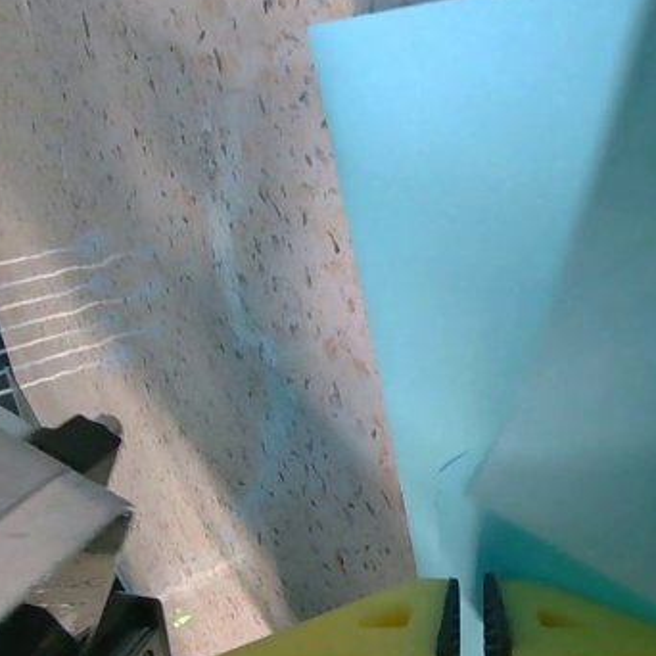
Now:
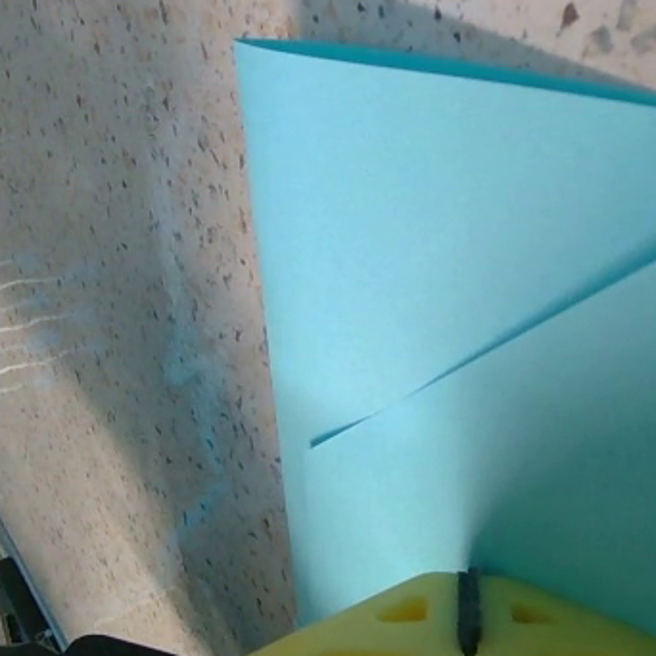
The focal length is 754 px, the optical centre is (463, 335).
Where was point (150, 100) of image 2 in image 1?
[208, 144]
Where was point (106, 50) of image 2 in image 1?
[161, 88]
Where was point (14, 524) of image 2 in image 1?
hidden
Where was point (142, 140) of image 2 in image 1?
[202, 181]
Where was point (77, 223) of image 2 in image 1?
[140, 247]
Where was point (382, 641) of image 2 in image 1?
on the gripper
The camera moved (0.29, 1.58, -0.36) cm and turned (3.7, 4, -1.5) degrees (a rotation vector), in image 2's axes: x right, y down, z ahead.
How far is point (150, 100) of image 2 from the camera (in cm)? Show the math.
In image 1: (208, 144)
Lens distortion: small
Corrected for the turn = (208, 144) rotated by (-3.7, -4, 1.5) degrees = (157, 183)
Disparity in y = 183 - 100 = 83 px
Pixels from centre = 183 - 335 = -152 px
Depth = (focal length * move down - pixels from centre * move ahead) / disparity = (754 * 1.58 - (-152) * (-0.36)) / 83 = (1191.32 - 54.72) / 83 = 1136.6 / 83 = 13.7 cm
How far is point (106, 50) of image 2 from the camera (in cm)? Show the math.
In image 1: (161, 88)
Lens distortion: small
Corrected for the turn = (161, 88) rotated by (-3.7, -4, 1.5) degrees = (111, 126)
Disparity in y = 126 - 50 = 76 px
Pixels from centre = 126 - 335 = -209 px
Depth = (focal length * move down - pixels from centre * move ahead) / disparity = (754 * 1.58 - (-209) * (-0.36)) / 76 = (1191.32 - 75.24) / 76 = 1116.08 / 76 = 14.7 cm
